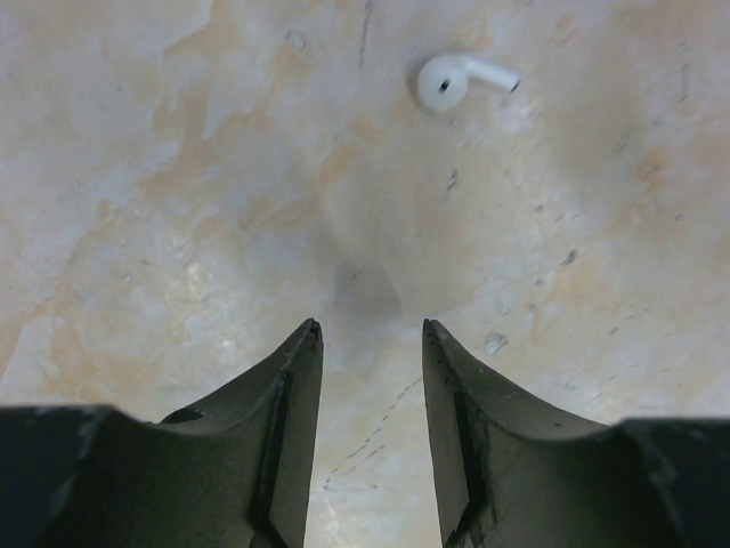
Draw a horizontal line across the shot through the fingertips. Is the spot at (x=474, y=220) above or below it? Above
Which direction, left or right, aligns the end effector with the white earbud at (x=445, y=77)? Right
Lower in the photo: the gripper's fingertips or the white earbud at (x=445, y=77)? The gripper's fingertips
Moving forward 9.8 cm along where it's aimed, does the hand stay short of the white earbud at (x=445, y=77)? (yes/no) No
